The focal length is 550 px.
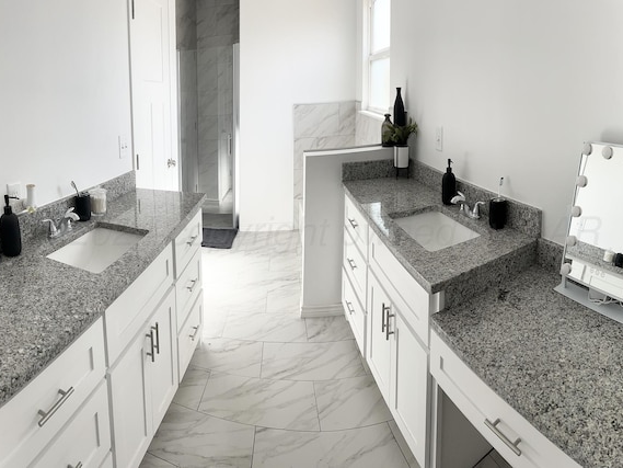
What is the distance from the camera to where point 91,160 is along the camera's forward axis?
260 cm

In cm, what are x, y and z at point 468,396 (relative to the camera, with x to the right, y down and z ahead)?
(39, 41, 139)

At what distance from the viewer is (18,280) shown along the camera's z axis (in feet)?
5.39

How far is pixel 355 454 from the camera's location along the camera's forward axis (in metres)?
2.20

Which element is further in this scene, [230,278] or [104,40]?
[230,278]

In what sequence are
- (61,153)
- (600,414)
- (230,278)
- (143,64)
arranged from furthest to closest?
(230,278) > (143,64) > (61,153) > (600,414)

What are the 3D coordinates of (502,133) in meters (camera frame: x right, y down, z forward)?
(0.75, -0.40, 2.17)

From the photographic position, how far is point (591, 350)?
49.7 inches

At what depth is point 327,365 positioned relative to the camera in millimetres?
2933

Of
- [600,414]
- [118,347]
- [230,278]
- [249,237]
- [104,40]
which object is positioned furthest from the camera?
[249,237]

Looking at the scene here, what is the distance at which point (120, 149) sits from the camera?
297 centimetres

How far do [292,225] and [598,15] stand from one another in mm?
4381

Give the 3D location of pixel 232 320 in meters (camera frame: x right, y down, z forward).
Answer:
(-0.50, 0.55, 3.51)

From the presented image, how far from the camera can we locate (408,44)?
3.31 m

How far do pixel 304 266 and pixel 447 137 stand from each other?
1229mm

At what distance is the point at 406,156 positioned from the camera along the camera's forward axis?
3.22 metres

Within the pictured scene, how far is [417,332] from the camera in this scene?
1.80 m

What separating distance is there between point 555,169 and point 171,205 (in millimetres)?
1767

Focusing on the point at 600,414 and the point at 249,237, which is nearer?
the point at 600,414

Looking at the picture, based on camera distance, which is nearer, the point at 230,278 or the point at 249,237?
the point at 230,278

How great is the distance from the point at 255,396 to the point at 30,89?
1.61m

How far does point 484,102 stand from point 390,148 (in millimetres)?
1034

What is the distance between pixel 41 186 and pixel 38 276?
0.61 metres
